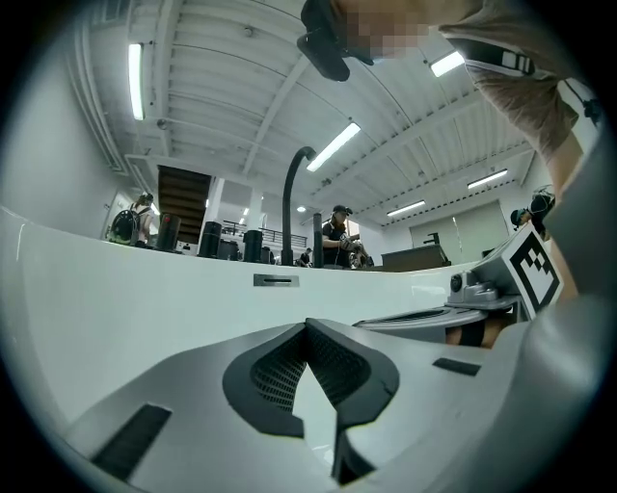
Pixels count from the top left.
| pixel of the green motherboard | no green motherboard in this image |
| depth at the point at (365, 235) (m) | 6.04 |
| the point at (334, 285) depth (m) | 0.41 |
